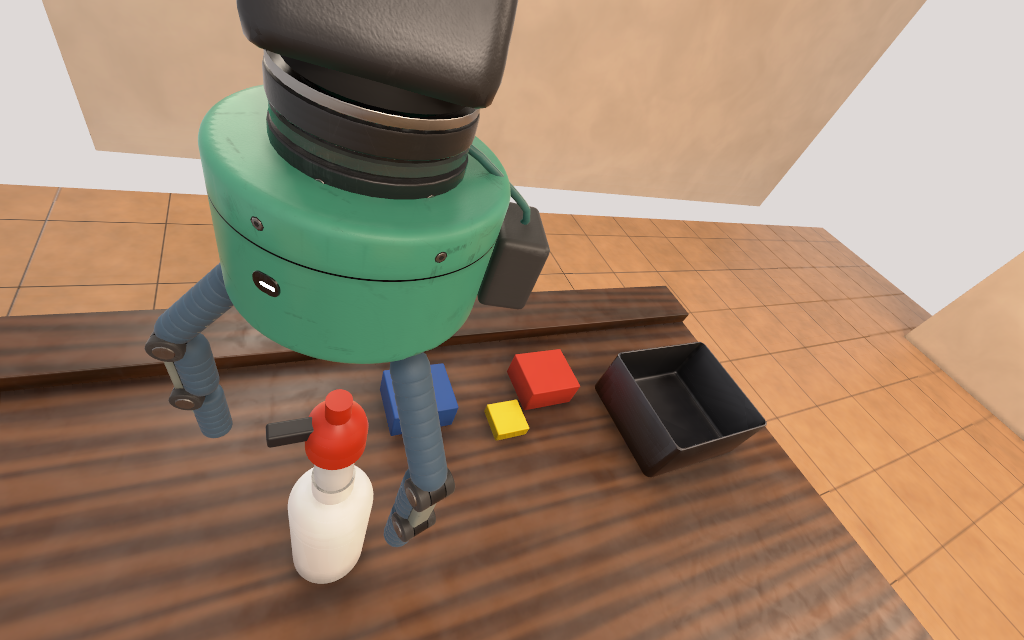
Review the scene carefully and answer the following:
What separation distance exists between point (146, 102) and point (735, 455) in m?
2.569

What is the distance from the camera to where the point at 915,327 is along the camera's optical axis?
3.432 meters

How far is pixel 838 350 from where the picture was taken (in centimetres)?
281.0

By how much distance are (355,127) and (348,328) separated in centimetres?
6.1

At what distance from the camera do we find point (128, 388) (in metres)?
0.510

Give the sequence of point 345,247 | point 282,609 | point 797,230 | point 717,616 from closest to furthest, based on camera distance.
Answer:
point 345,247 < point 282,609 < point 717,616 < point 797,230

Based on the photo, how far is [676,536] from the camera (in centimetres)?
59.9

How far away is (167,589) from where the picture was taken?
15.82 inches

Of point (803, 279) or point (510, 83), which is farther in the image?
point (803, 279)

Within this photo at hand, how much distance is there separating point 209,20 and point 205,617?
2242mm

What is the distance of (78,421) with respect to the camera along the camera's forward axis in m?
0.471

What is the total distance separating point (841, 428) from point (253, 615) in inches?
106.72

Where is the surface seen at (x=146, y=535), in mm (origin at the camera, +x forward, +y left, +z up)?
(423, 354, -209)

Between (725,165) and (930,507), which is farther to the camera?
(725,165)

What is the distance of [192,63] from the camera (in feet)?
6.100

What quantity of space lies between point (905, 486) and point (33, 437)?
117.96 inches

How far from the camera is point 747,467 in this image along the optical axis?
72.6 cm

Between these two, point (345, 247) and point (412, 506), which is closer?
point (345, 247)

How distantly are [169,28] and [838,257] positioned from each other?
4.897 m

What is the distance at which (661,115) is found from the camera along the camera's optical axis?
2980 millimetres

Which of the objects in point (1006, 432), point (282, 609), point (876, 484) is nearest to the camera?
point (282, 609)

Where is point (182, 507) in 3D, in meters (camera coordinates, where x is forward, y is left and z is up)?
(0.448, 0.337, -0.192)

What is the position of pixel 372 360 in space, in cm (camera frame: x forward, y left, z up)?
(15.6, 5.0, -1.4)
